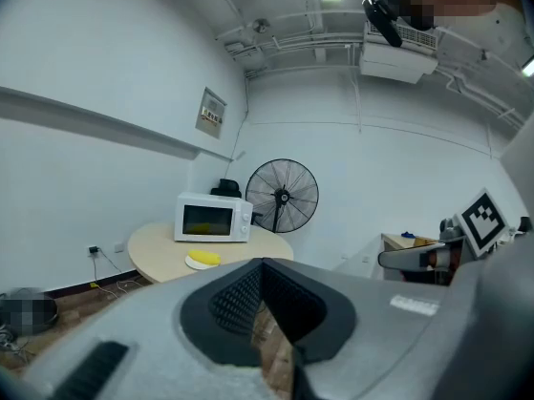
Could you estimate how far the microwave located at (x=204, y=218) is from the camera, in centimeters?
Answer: 76.9 cm
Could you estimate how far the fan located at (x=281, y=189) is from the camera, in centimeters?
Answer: 152.3 cm
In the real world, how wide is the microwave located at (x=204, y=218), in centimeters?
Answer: 26.2 cm
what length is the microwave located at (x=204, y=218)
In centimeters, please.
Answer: 42.5 cm
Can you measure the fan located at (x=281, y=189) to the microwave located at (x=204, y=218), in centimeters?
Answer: 94.3 cm
